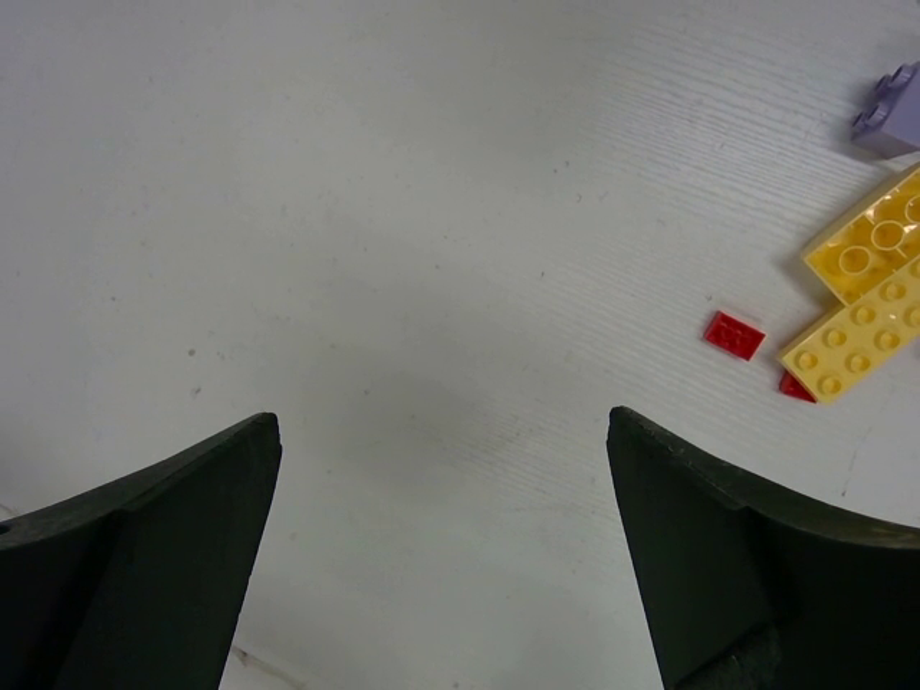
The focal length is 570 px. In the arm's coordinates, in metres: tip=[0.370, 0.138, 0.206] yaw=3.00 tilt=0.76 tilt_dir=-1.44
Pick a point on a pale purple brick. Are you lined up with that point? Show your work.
Pale purple brick: at (891, 112)
Spot straight below the gripper: (534, 338)
Gap right in the image ≈ 0.152 m
Gap up in the image ≈ 0.100 m
Image right, in the arm's axes = (cos(yaw), sin(yaw)) = (cos(3.00), sin(3.00)) = (-0.990, 0.141)
Image up, in the arm's axes = (-sin(yaw), cos(yaw)) = (-0.141, -0.990)
Move = gap right * image right + gap up * image up = 0.152 * (-0.990, 0.141) + 0.100 * (-0.141, -0.990) = (-0.165, -0.078) m
New position = tip + move = (0.370, 0.138) + (-0.165, -0.078) = (0.205, 0.060) m
Distance to move = sqrt((-0.165)^2 + (-0.078)^2) = 0.183 m
Lined up (within 0.02 m)? 0.183 >= 0.02, so no
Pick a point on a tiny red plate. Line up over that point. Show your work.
Tiny red plate: at (735, 332)
Spot straight below the gripper: (534, 338)
Gap right in the image ≈ 0.102 m
Gap up in the image ≈ 0.004 m
Image right, in the arm's axes = (cos(yaw), sin(yaw)) = (cos(3.00), sin(3.00)) = (-0.990, 0.141)
Image up, in the arm's axes = (-sin(yaw), cos(yaw)) = (-0.141, -0.990)
Move = gap right * image right + gap up * image up = 0.102 * (-0.990, 0.141) + 0.004 * (-0.141, -0.990) = (-0.102, 0.010) m
New position = tip + move = (0.370, 0.138) + (-0.102, 0.010) = (0.268, 0.148) m
Distance to move = sqrt((-0.102)^2 + 0.010^2) = 0.102 m
Lined up before the move (within 0.02 m)? 0.102 >= 0.02, so no
